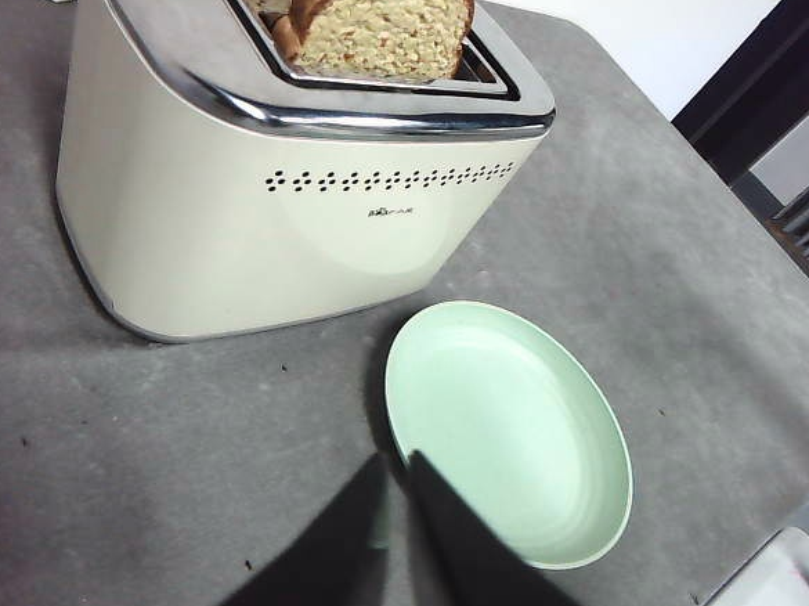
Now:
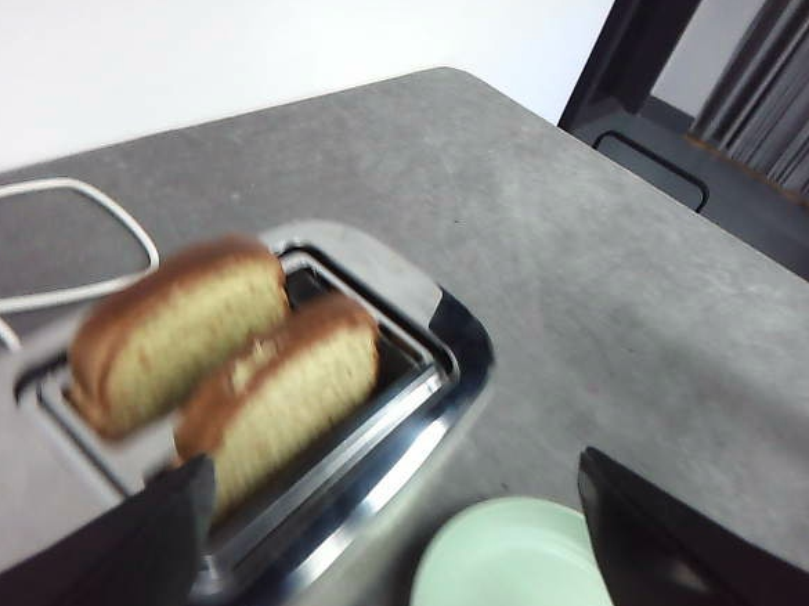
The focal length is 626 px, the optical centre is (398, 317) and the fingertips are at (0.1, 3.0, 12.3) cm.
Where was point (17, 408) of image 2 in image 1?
out of view
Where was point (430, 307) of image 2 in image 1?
[514, 62]
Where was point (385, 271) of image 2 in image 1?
[486, 26]
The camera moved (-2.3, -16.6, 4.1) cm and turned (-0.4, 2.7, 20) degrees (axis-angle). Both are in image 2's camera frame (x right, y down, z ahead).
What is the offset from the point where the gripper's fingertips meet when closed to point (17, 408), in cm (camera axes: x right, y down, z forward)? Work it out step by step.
Match in image 1: out of view, so can't triangulate
Depth ≈ 24.3 cm
Right of the camera = (x − centre x) × depth / focal length = (17 − 398) × 24.3 / 626 = -14.8 cm
Down from the camera = (y − centre y) × depth / focal length = (408 − 317) × 24.3 / 626 = 3.5 cm
From the fingertips = (right, down, depth) − fingertips = (-14.8, 3.5, 24.3) − (0.1, 3.0, 12.3) = (-14.9, 0.5, 12.0) cm
Between the fingers? no
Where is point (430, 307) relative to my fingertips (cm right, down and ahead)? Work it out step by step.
Match in image 1: (514, 62)
Lens distortion: small
Without the rotation = (514, 62) rotated by (0.4, -2.7, -20) degrees = (390, 39)
Disparity in y = 39 − 307 = -268 px
Pixels from centre = 39 − 317 = -278 px
Depth = (focal length × move down − pixels from centre × move ahead) / disparity = (626 × (-16.6) − (-278) × 4.1) / (-268) = (-10391.6 − (-1139.8)) / (-268) = -9251.8 / (-268) = 34.5 cm
Right of the camera = (x − centre x) × depth / focal length = (430 − 398) × 34.5 / 626 = 1.8 cm
Down from the camera = (y − centre y) × depth / focal length = (307 − 317) × 34.5 / 626 = -0.6 cm
From the fingertips = (right, down, depth) − fingertips = (1.8, -0.6, 34.5) − (0.1, 3.0, 12.3) = (1.7, -3.6, 22.2) cm
Between the fingers? no
